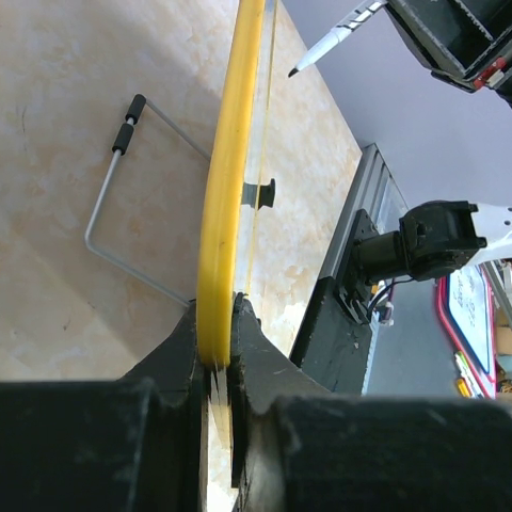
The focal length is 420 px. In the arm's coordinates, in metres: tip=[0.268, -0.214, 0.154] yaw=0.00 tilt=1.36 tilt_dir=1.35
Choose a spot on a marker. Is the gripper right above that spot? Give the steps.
Marker: pixel (357, 16)
Spot straight below the gripper: (50, 356)
Gap right in the picture ≈ 0.081 m
Gap up in the picture ≈ 0.191 m
Picture right, in the arm's axes = (cos(yaw), sin(yaw)) = (cos(0.00), sin(0.00)) = (1.000, 0.000)
Picture up, in the arm's axes = (-sin(yaw), cos(yaw)) = (0.000, 1.000)
Move = gap right × picture right + gap up × picture up = 0.081 × (1.000, 0.000) + 0.191 × (0.000, 1.000) = (0.081, 0.191) m
Target = tip + move = (0.268, -0.214) + (0.081, 0.191) = (0.349, -0.023) m
Distance to move = √(0.081² + 0.191²) = 0.207 m
Lined up (within 0.02 m)? 0.207 ≥ 0.02, so no
